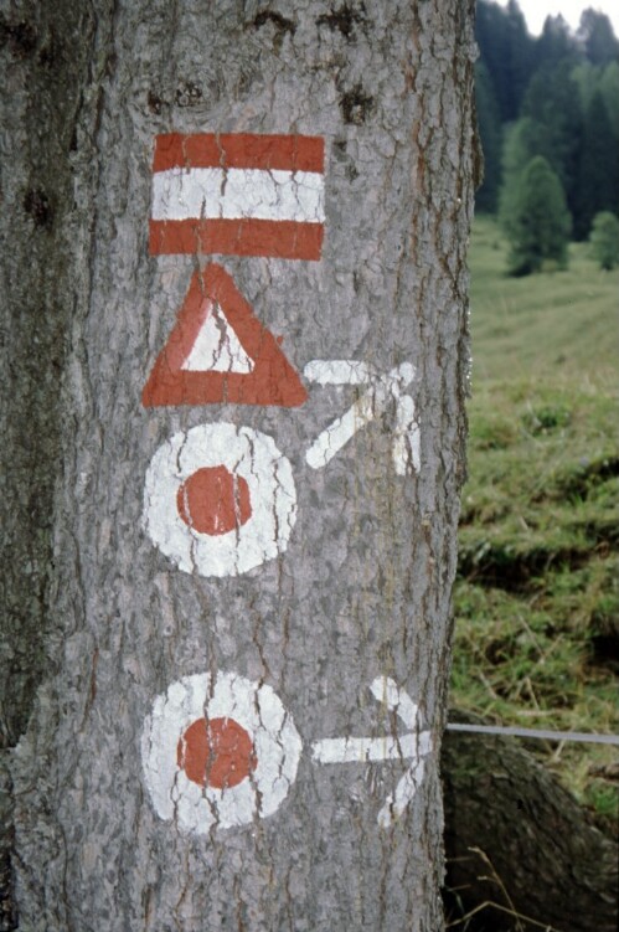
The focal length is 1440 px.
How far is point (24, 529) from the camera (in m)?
1.31
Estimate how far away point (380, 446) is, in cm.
117.3
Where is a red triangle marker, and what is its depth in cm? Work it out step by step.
Pixel: (221, 353)
Opposite edges: (176, 322), (297, 405)
Size in pixels = √((297 - 176)² + (405 - 322)²) = 147 px
True size ≈ 11.7 cm
Distance = focal length · true size / size in pixels = 1440 · 11.7 / 147 = 114.6 cm
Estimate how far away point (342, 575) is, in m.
1.16
